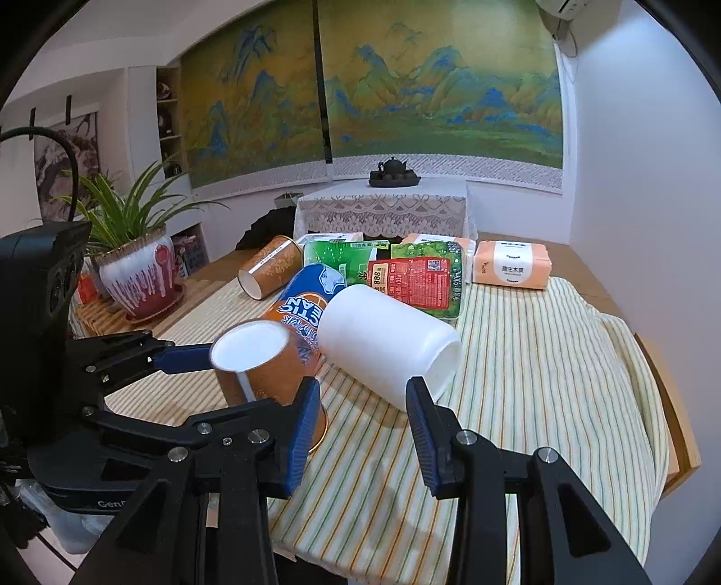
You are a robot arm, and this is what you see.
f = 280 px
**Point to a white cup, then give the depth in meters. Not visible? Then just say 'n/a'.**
<387, 346>, 0.18 m

